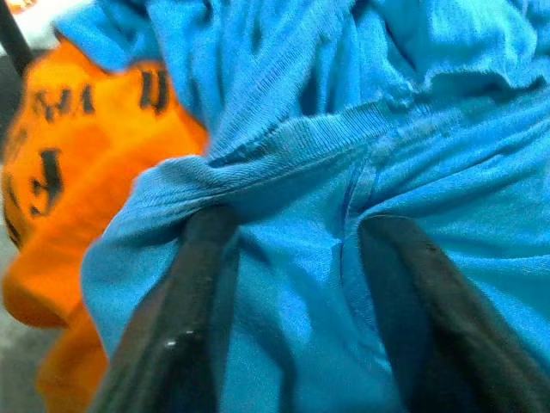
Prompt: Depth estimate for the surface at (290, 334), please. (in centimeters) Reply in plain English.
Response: The depth is 9.9 cm.

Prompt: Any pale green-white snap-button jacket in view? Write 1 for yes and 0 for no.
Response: 0

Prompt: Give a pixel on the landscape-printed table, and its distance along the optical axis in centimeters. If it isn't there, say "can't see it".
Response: can't see it

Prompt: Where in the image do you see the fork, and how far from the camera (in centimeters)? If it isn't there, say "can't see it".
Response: can't see it

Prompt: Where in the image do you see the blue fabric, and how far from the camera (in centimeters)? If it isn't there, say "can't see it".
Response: (344, 103), 11.1 cm

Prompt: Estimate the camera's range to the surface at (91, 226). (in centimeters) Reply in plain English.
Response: The surface at (91, 226) sits about 12.2 cm away.

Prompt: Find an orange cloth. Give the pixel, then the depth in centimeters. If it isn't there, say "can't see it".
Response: (77, 163), 13.8 cm

